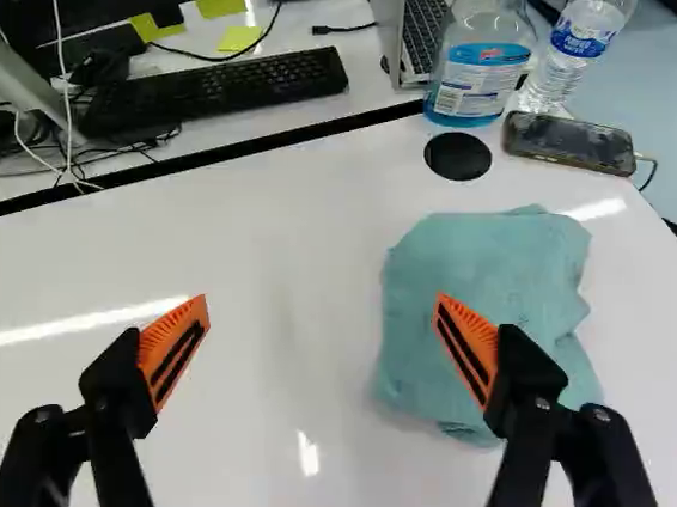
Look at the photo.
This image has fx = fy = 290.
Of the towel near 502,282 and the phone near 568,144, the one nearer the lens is the towel.
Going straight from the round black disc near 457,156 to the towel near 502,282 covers 20.5 centimeters.
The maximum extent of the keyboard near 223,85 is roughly 43.4 centimeters.
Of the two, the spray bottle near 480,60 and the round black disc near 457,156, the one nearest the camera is the spray bottle.
